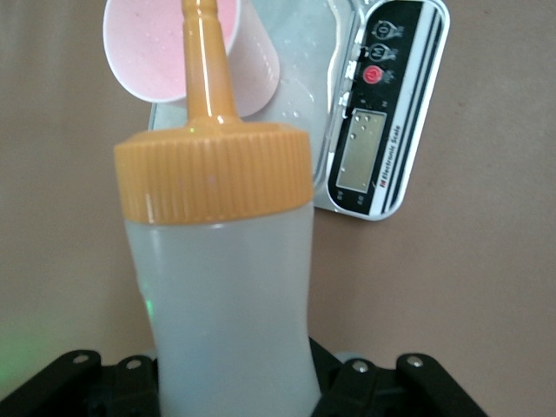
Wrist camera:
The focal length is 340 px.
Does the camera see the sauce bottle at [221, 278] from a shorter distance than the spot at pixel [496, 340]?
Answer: yes
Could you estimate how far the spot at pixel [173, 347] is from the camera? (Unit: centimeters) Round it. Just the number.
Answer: 8
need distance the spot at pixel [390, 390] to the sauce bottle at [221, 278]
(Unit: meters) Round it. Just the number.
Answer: 0.07
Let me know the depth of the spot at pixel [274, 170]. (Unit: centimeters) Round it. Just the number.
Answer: 7
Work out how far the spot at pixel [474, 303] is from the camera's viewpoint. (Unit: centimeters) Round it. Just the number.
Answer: 23
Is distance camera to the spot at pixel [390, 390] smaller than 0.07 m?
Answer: no
